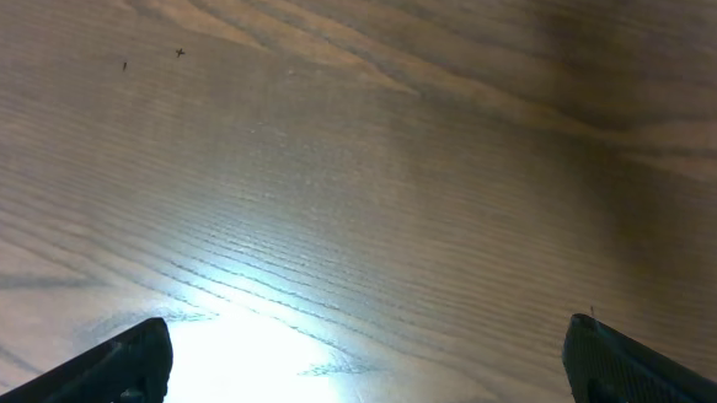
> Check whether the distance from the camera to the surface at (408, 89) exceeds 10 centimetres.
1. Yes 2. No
1
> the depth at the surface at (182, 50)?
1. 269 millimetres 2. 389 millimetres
1
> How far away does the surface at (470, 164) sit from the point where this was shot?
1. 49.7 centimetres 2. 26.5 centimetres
2
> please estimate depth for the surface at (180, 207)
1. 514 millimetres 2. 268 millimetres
2
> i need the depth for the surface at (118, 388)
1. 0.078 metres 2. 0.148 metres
1
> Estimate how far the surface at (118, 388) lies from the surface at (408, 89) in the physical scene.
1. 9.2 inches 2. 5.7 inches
1
